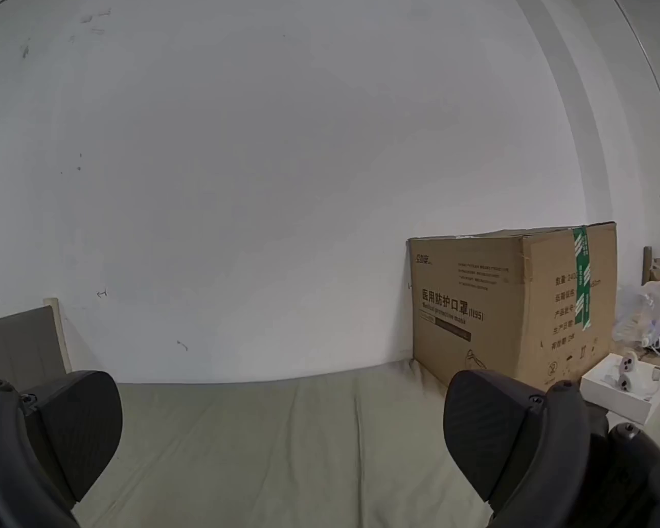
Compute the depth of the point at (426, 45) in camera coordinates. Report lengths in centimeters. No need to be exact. 111 centimeters
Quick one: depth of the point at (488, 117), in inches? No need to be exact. 47 inches
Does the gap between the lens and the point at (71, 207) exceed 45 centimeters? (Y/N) Y
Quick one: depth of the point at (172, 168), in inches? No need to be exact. 37 inches
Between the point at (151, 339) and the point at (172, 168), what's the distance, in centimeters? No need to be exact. 68 centimeters
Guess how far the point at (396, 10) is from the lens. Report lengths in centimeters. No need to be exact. 107 centimeters
